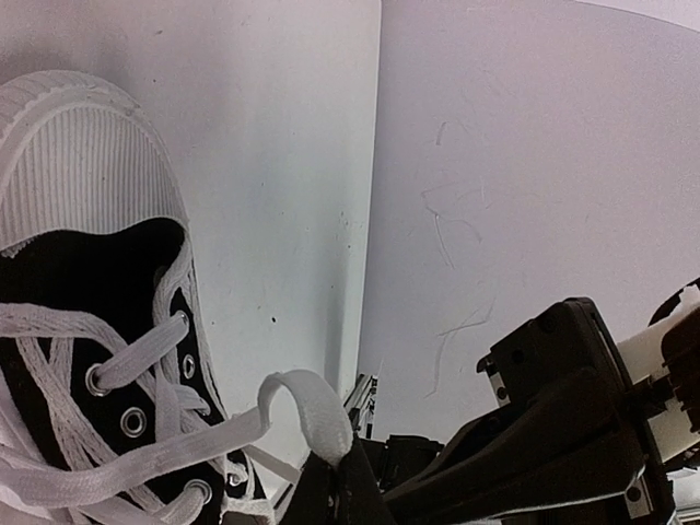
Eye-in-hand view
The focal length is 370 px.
Any idea how far the spot at pixel (206, 411) is from the spot at pixel (549, 316)? (Unit: cm)

About 12.9 cm

Out of the spot at pixel (549, 316) and the spot at pixel (415, 334), which one is the farther away?

The spot at pixel (415, 334)

is the spot at pixel (264, 296) further away than 50 cm from cam

No

Find the depth of the spot at pixel (378, 26). (Unit: cm)

About 56.9 cm

The spot at pixel (415, 334) from the spot at pixel (378, 26), distance? (Unit: cm)

About 54.7 cm

How far is the spot at pixel (160, 171) from where the picture was taken? (Unit: cm)

About 11.1 cm

Please tell me the depth of the spot at pixel (206, 411) as seen from the camera. (Unit: cm)

About 11.8 cm

